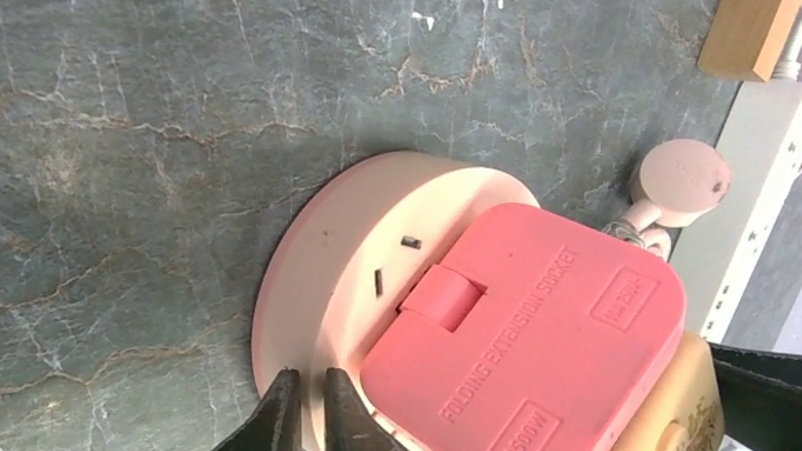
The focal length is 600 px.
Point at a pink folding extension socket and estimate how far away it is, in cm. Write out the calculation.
Location: (521, 355)
Edge pixels: (423, 276), (630, 416)
Size in pixels = √((630 − 423)² + (416 − 276)²) = 250 px
True size ≈ 5.6 cm
Depth = focal length × true size / size in pixels = 600 × 5.6 / 250 = 13.4 cm
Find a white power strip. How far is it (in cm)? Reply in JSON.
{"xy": [777, 111], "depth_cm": 30.8}
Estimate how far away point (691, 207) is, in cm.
25.1
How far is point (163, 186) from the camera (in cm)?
13.5
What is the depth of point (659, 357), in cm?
12.6
